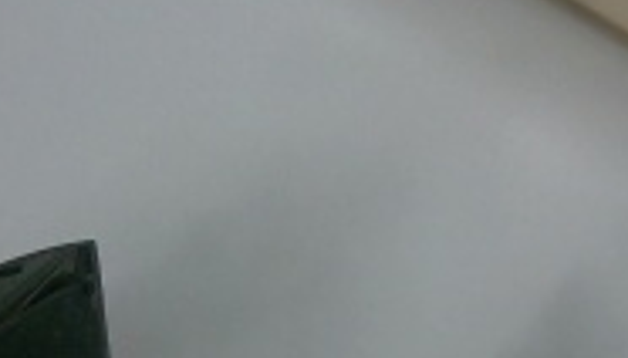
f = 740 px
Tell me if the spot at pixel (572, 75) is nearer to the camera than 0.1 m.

Nope.

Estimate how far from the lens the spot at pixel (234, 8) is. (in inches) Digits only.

8.2

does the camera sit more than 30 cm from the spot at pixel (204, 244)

Nope.

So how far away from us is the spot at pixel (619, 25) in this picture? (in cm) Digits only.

19.6

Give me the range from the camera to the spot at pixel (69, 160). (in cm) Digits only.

18.0

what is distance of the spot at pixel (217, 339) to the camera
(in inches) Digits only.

6.2

